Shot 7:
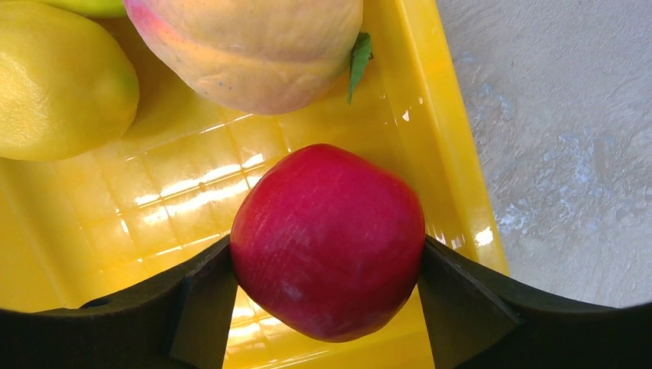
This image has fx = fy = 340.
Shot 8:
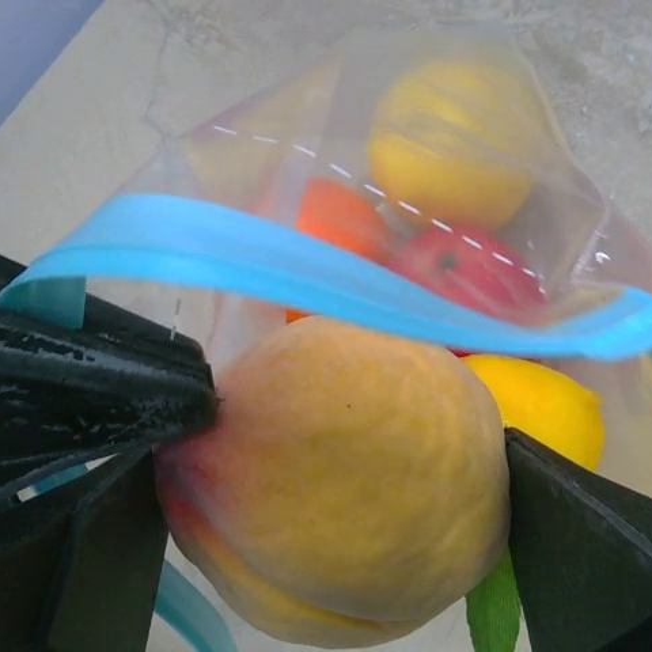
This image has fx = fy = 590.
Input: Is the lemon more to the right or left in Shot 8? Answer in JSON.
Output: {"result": "right"}
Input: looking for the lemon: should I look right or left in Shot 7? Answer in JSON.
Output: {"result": "left"}
